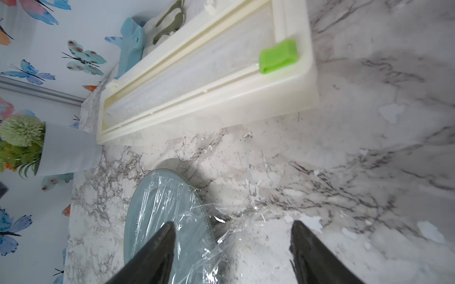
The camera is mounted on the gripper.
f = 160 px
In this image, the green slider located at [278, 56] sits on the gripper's right.
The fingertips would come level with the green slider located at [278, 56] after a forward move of 4.2cm.
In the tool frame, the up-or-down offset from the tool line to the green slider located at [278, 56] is 8.7cm up.
